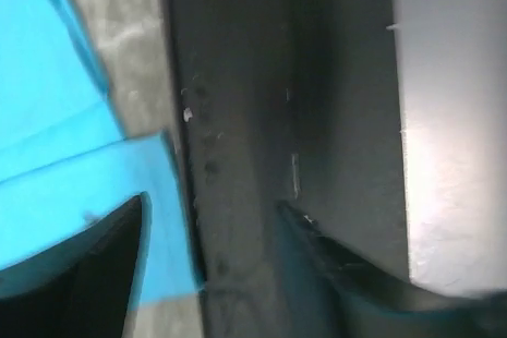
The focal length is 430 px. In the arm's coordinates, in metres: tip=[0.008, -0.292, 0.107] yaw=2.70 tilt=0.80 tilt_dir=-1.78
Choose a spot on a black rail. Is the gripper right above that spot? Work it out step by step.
Black rail: pixel (251, 56)
Where the gripper would land: (255, 171)
Offset right in the picture ≈ -0.003 m
Offset up in the picture ≈ 0.063 m
Picture right, in the arm's axes = (cos(yaw), sin(yaw)) = (cos(2.70), sin(2.70)) = (-0.904, 0.427)
Picture up, in the arm's axes = (-sin(yaw), cos(yaw)) = (-0.427, -0.904)
Move = offset right × picture right + offset up × picture up = -0.003 × (-0.904, 0.427) + 0.063 × (-0.427, -0.904) = (-0.024, -0.058) m
New position = tip + move = (0.008, -0.292) + (-0.024, -0.058) = (-0.016, -0.350) m
Distance to move = √((-0.024)² + (-0.058)²) = 0.063 m
Lined up (within 0.02 m)? 0.063 ≥ 0.02, so no
